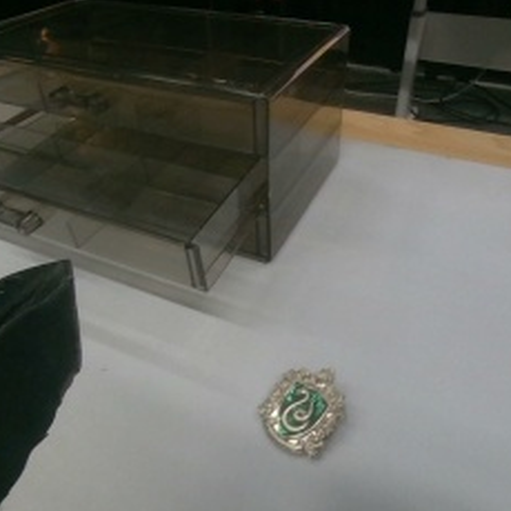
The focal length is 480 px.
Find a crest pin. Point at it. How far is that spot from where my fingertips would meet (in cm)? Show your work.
Where the fingertips would meet: pixel (301, 281), depth ≈ 11.2 cm
Crest pin: pixel (303, 409), depth ≈ 20.8 cm
Forward = object depth − fingertip depth = 20.8 − 11.2 = 9.6 cm
Right of the fingertips ≈ 0.8 cm
Down from the fingertips ≈ 6.1 cm
Distance = √(forward² + right² + down²) = √(9.6² + 0.8² + 6.1²) = 11.4 cm
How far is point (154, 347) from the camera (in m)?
0.248
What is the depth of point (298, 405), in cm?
21.0
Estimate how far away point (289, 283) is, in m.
0.282
